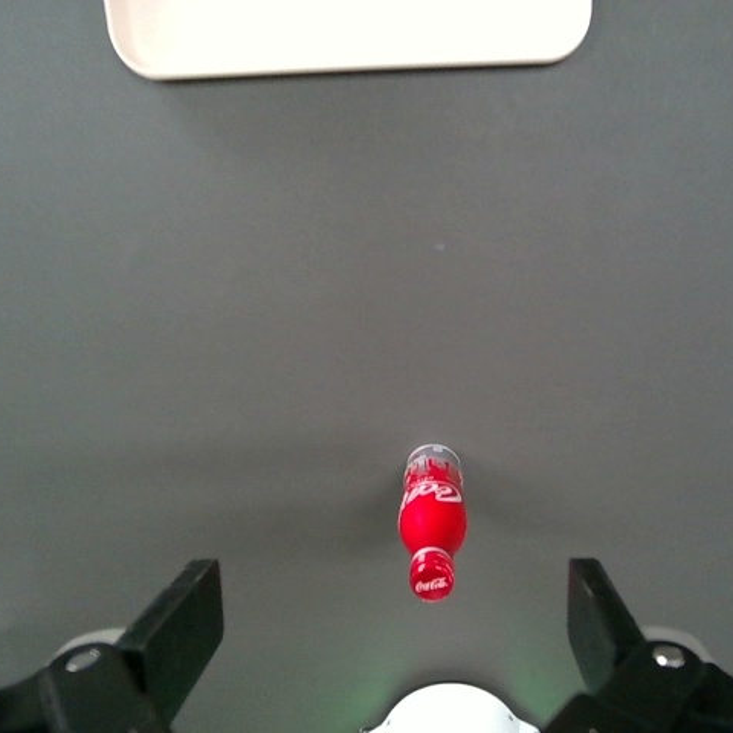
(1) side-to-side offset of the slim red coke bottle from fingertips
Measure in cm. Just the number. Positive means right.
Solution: 1.5
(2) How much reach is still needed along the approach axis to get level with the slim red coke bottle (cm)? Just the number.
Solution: 26.9
